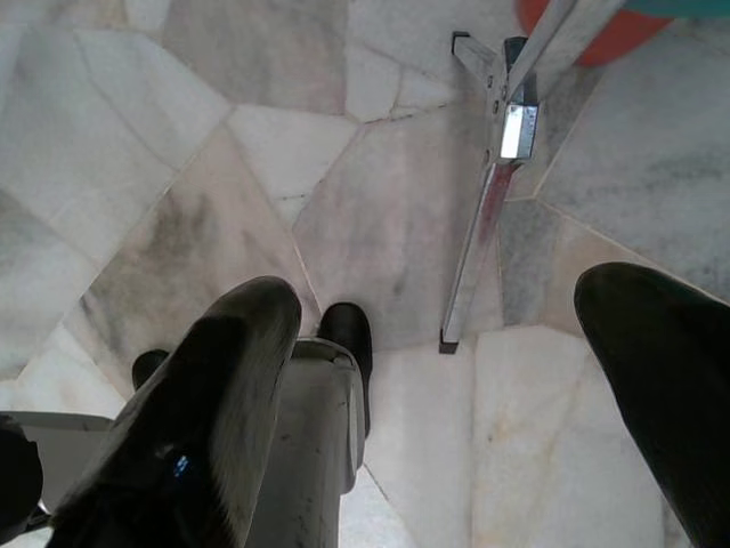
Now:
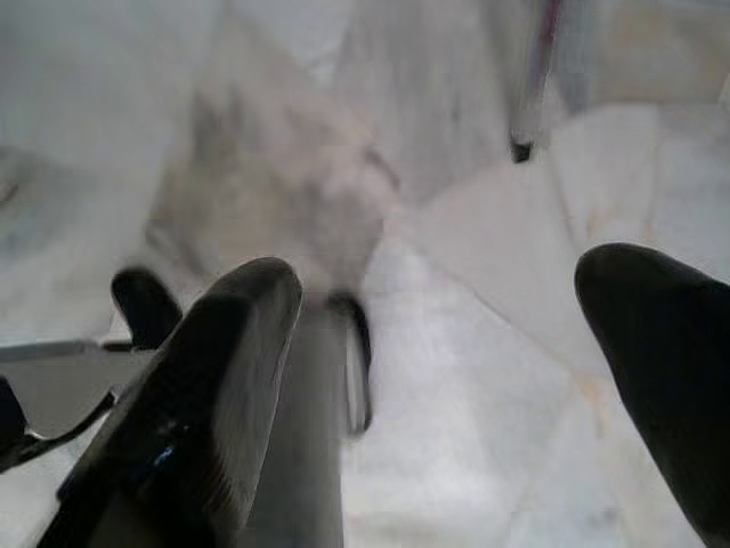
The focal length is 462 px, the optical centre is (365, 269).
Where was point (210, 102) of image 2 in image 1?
[179, 202]
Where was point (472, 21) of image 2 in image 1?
[441, 208]
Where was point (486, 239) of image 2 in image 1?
[389, 414]
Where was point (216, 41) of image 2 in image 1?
[202, 149]
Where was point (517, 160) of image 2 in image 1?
[442, 351]
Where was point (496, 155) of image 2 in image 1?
[424, 340]
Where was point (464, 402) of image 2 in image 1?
out of view
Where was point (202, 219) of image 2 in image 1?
[137, 306]
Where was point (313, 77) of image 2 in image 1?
[278, 210]
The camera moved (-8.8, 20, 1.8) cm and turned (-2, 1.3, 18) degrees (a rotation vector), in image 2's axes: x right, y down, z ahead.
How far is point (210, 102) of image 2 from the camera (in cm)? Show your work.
Match in image 1: (179, 202)
Lens distortion: small
Corrected for the turn = (179, 202) rotated by (2, -1.3, -18) degrees = (152, 248)
Shift in y = 248 − 102 = 146 px
Pixels from centre = 248 − 269 = -21 px
Depth = (focal length × move down − pixels from centre × move ahead) / shift = (462 × 20 − (-21) × 1.8) / 146 = (9240 − (-37.8)) / 146 = 9277.8 / 146 = 63.5 cm
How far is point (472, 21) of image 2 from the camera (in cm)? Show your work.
Match in image 1: (441, 208)
Lens distortion: small
Corrected for the turn = (441, 208) rotated by (2, -1.3, -18) degrees = (406, 173)
Shift in y = 173 − 21 = 152 px
Pixels from centre = 173 − 269 = -96 px
Depth = (focal length × move down − pixels from centre × move ahead) / shift = (462 × 20 − (-96) × 1.8) / 152 = (9240 − (-172.8)) / 152 = 9412.8 / 152 = 61.9 cm
